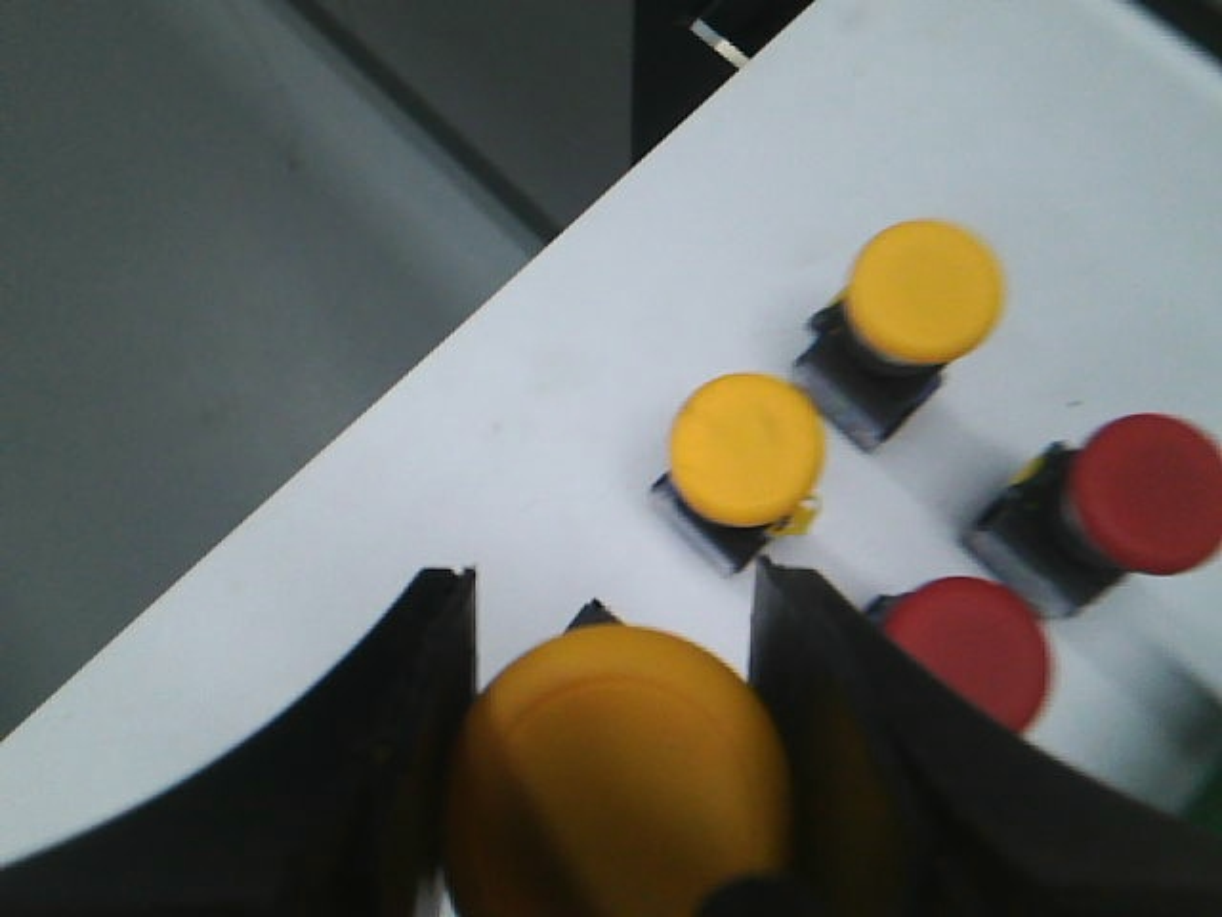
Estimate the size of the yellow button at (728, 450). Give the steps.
Actual size ≈ 3.6 cm
Edges: (671, 450), (823, 450)
Size in the image = 823 - 671 = 152 px
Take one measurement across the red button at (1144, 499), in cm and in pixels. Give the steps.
Actual size ≈ 3.6 cm
Edges: (1144, 415), (1144, 572)
Size in the image = 572 - 415 = 157 px
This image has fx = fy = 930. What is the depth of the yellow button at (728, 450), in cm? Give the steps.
Distance = focal length · actual size / size in the image = 930 · 3.6 / 152 = 22.0 cm
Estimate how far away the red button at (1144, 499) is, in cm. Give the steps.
Distance = focal length · actual size / size in the image = 930 · 3.6 / 157 = 21.3 cm
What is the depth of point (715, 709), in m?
0.103
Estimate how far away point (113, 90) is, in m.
1.243
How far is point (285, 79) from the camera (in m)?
1.243
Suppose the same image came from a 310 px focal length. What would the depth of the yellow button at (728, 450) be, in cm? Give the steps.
Distance = focal length · actual size / size in the image = 310 · 3.6 / 152 = 7.3 cm
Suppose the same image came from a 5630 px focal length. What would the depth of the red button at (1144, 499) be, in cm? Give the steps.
Distance = focal length · actual size / size in the image = 5630 · 3.6 / 157 = 129.1 cm
